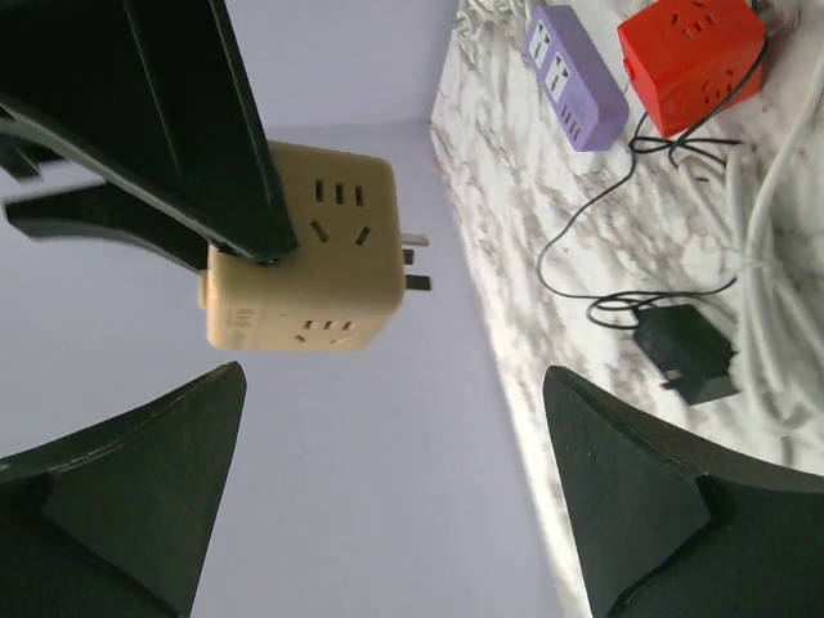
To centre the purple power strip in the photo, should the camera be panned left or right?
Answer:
right
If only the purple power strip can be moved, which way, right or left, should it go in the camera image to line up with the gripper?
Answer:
left
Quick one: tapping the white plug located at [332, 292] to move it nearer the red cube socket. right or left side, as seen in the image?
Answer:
left
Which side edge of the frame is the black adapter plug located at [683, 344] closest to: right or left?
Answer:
right
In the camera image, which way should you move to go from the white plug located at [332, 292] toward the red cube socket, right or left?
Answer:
right
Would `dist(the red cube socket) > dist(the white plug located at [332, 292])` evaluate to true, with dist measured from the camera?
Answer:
yes
